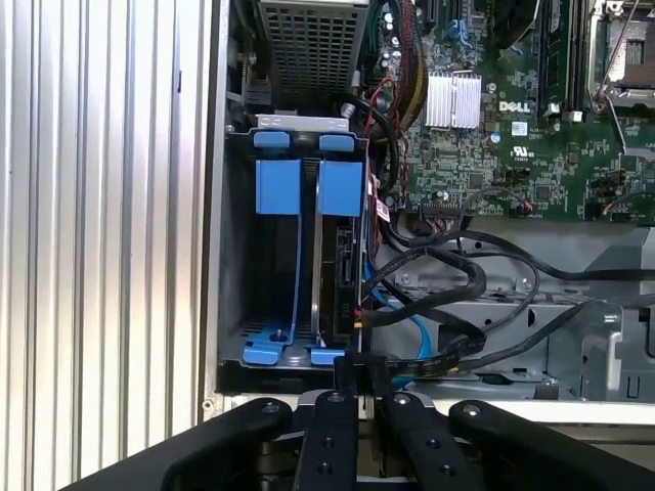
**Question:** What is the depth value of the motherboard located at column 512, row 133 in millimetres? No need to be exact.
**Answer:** The depth is 336 millimetres.

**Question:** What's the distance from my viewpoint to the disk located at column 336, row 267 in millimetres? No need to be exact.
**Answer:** About 202 millimetres.

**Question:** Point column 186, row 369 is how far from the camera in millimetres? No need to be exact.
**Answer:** That's 350 millimetres.

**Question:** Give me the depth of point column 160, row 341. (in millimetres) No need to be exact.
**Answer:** Approximately 349 millimetres.

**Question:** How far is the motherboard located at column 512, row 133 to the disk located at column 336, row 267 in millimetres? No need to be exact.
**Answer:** I get 228 millimetres.

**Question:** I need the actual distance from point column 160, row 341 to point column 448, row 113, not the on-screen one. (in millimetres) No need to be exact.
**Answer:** ~310 millimetres

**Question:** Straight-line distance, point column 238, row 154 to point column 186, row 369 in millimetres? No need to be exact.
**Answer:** Around 222 millimetres.

